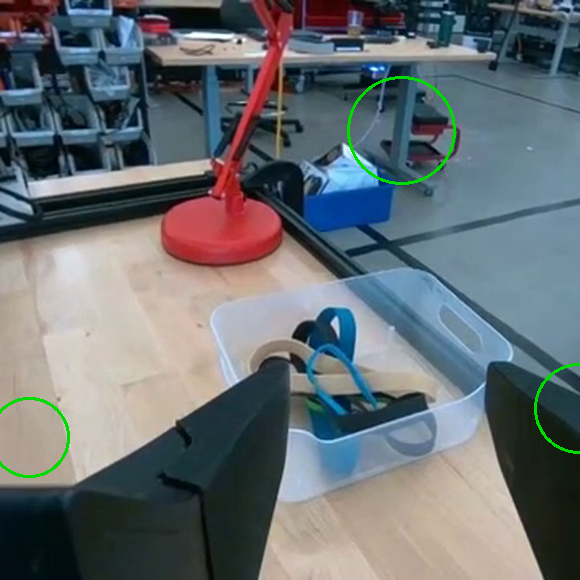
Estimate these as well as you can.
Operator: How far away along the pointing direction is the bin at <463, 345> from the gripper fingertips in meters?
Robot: approximately 0.292m
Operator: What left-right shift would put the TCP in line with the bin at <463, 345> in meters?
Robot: right 0.094m
